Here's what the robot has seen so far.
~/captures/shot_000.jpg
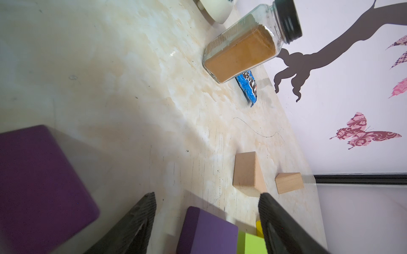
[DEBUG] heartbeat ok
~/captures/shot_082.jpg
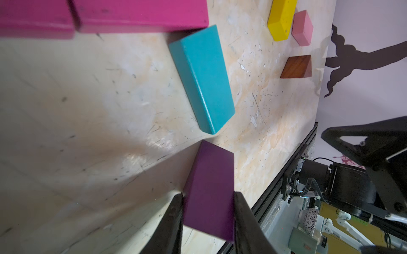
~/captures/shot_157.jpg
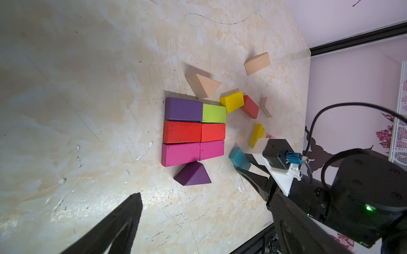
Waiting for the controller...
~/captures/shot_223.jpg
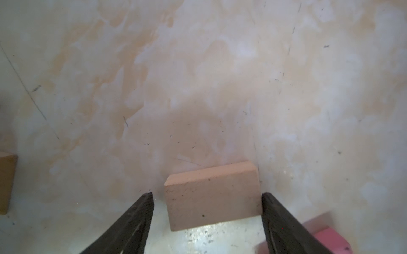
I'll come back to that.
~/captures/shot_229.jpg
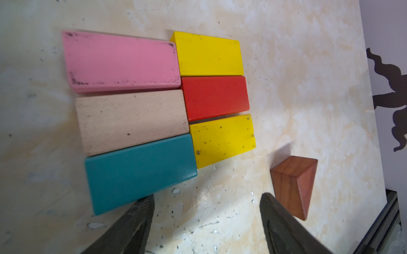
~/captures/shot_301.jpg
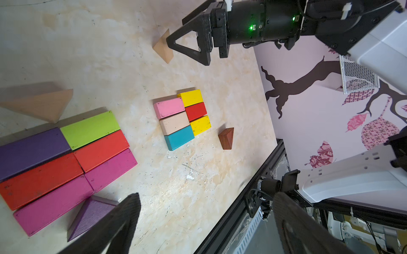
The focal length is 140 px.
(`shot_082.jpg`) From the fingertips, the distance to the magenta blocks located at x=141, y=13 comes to 10cm.
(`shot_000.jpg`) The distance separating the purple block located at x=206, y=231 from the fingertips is 4cm.
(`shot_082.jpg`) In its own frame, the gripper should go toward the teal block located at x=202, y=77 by 0cm left and 7cm up.
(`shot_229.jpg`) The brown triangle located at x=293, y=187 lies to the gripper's right.
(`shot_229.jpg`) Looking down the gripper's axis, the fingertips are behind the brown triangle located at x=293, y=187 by 4cm.
